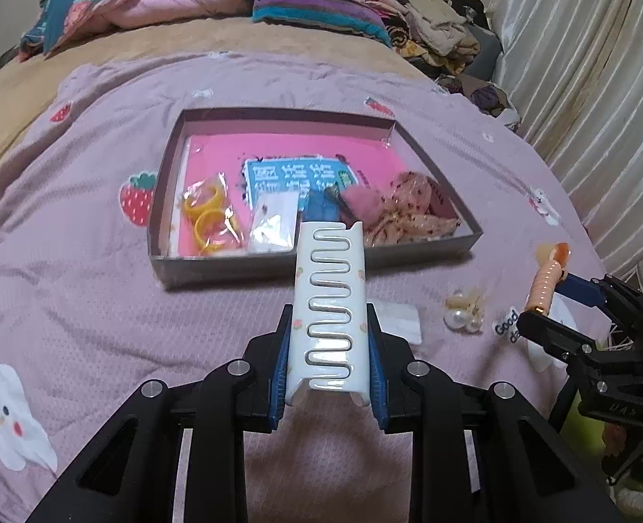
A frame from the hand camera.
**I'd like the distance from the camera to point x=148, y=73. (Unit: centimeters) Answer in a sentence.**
Point x=148, y=73 is at a depth of 37.5 centimeters.

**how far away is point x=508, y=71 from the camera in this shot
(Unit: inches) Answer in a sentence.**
From where the picture was taken, point x=508, y=71 is about 51.0 inches away.

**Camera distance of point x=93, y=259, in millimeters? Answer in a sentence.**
Point x=93, y=259 lies at roughly 188 millimeters from the camera.

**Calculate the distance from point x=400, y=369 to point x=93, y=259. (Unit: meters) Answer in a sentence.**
The real-world distance between point x=400, y=369 and point x=93, y=259 is approximately 0.244 meters.

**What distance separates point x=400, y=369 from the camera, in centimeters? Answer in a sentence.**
The z-distance from the camera to point x=400, y=369 is 8.0 centimeters.

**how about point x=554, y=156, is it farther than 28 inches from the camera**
yes

